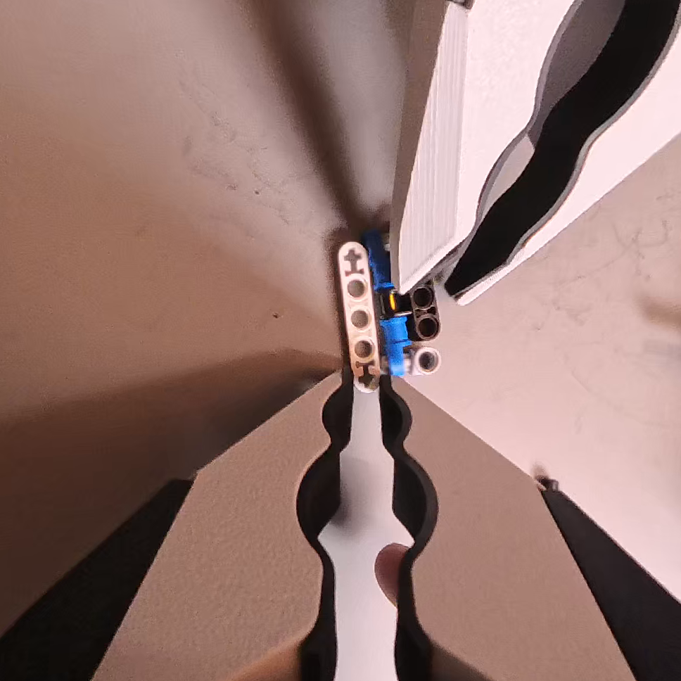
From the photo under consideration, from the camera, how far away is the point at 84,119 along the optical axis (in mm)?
148

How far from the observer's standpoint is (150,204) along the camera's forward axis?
0.150m

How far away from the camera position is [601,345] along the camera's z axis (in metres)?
0.173

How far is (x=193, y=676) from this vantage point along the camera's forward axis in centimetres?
6.1

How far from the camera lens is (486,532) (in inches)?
3.18

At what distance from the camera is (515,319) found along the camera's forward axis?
168 mm

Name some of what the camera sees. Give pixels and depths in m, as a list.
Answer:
- thin white beam (358,317): 0.156 m
- assembly (409,321): 0.154 m

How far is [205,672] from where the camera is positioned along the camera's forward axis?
2.41 inches

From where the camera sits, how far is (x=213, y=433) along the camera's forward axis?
148 mm
